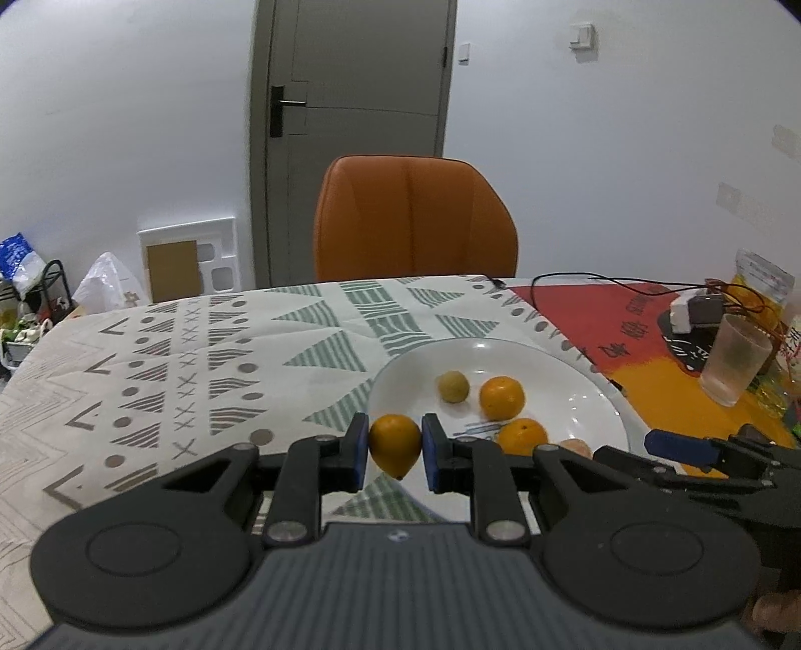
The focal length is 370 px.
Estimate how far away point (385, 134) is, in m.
1.489
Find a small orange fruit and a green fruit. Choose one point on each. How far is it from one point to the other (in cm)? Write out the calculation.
Small orange fruit: pixel (501, 398), depth ≈ 28.4 cm
Green fruit: pixel (451, 384), depth ≈ 30.7 cm
Gap across the image ≈ 3.8 cm
Depth gap = 30.7 - 28.4 = 2.3 cm
Straight-line distance = √(gap across the image² + depth gap²) = √(3.8² + 2.3²) = 4.4 cm
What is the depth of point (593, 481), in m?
0.079
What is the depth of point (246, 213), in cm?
146.1
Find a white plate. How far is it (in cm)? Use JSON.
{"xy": [563, 400], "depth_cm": 30.1}
